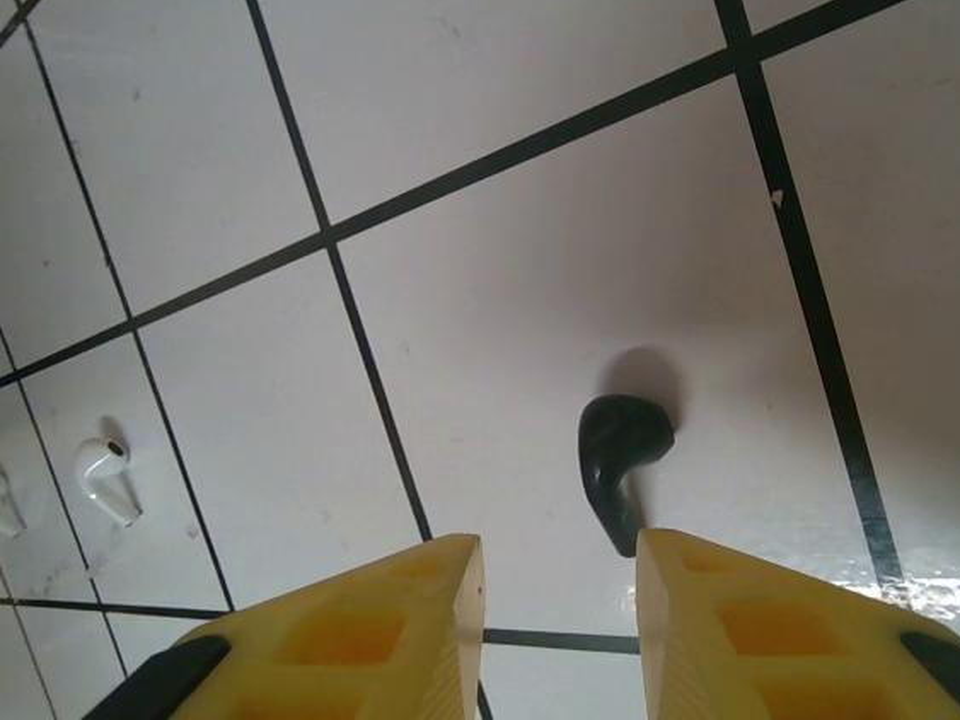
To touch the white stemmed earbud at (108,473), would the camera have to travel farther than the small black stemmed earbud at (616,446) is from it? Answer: yes
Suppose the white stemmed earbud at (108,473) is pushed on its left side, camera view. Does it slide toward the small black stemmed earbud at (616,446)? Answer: yes
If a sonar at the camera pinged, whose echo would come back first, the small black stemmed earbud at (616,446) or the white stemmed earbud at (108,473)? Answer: the small black stemmed earbud
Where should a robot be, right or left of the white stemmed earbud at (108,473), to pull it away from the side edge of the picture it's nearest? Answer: right
